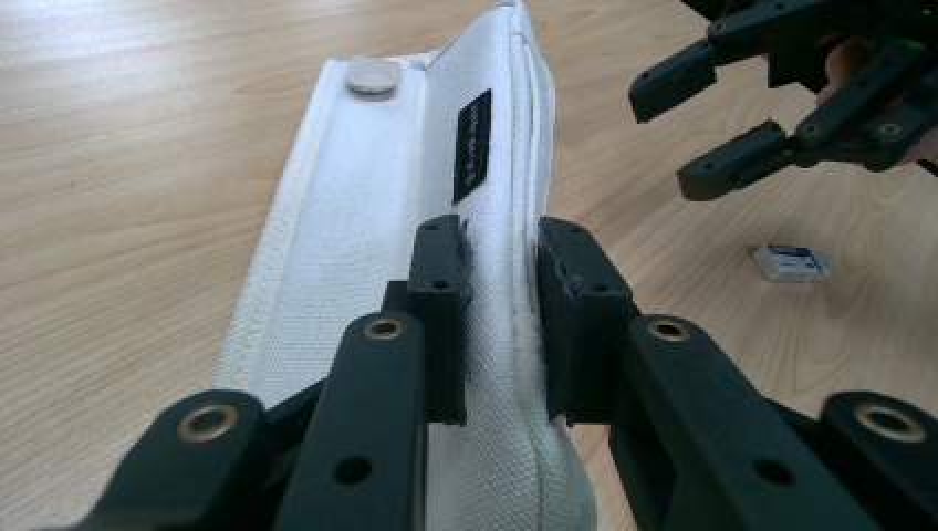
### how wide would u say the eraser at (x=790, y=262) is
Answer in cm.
2.1 centimetres

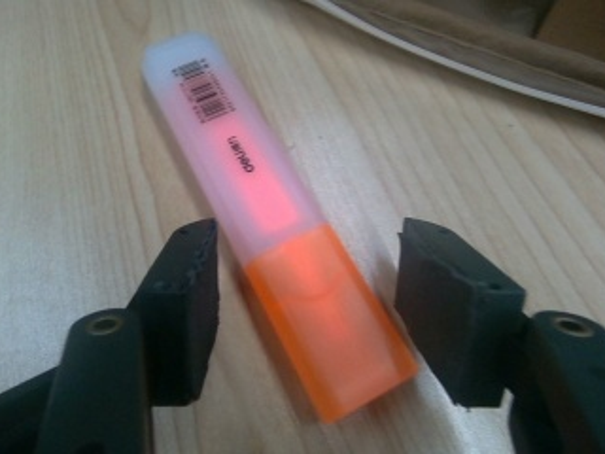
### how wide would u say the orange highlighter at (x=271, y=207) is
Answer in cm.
2.5 centimetres

